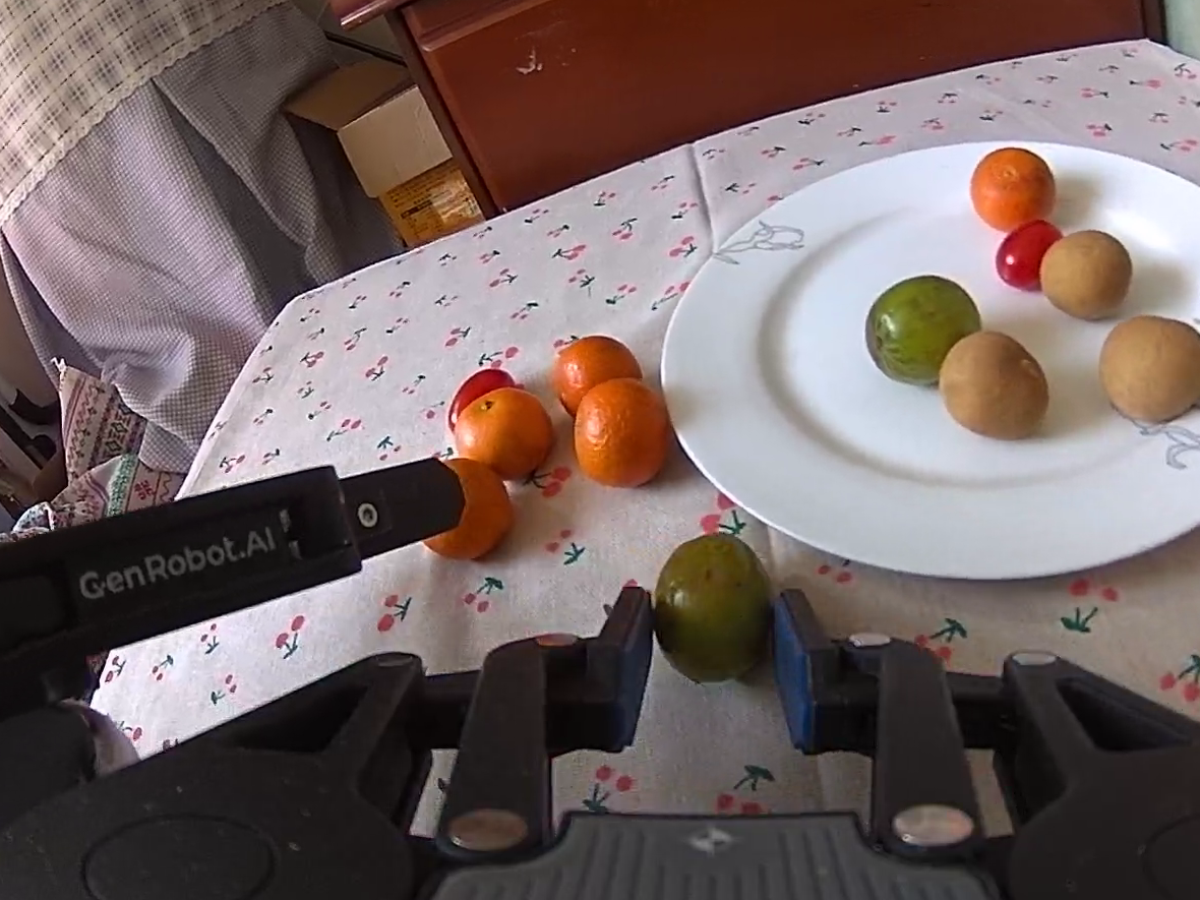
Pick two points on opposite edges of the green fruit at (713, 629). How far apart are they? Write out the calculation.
True span: about 2.8 cm
Edge pixels: (708, 535), (717, 683)
Span in the image = sqrt((717 - 708)^2 + (683 - 535)^2) = 148 px
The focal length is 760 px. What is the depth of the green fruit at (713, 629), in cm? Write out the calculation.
Depth = focal length * true span / span in the image = 760 * 2.8 / 148 = 14.4 cm
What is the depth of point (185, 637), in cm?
23.8
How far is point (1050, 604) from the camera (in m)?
0.153
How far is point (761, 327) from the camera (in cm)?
24.6
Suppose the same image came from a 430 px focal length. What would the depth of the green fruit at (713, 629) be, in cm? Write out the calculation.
Depth = focal length * true span / span in the image = 430 * 2.8 / 148 = 8.1 cm
